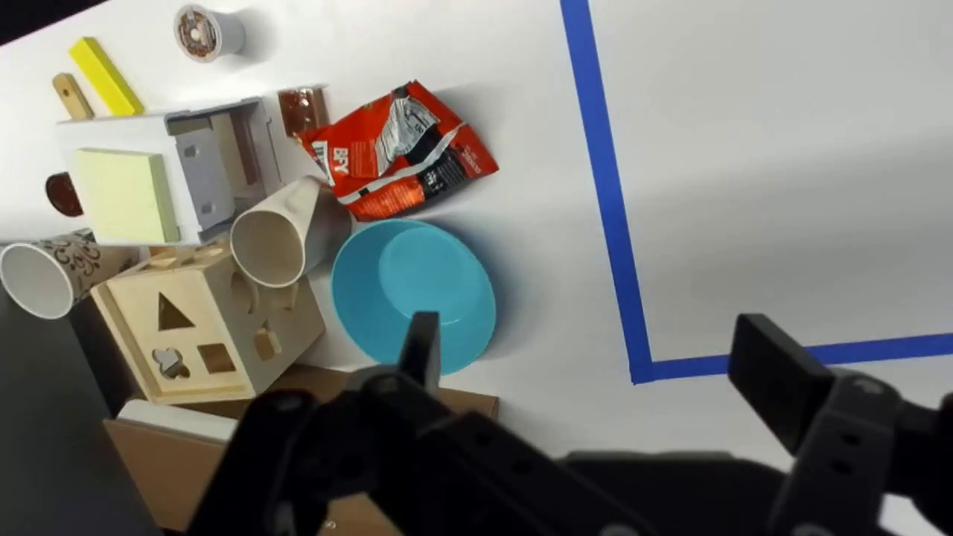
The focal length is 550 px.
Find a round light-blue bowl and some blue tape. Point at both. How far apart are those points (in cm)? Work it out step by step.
Round light-blue bowl: pixel (413, 286), depth ≈ 61.2 cm
Blue tape: pixel (610, 202), depth ≈ 53.1 cm
Gap in the image plane ≈ 21.8 cm
Depth gap = 61.2 - 53.1 = 8.1 cm
Total distance = √(gap in the image plane² + depth gap²) = √(21.8² + 8.1²) = 23.3 cm
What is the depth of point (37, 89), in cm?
62.7
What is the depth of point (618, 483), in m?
0.090
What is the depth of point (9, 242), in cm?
73.7
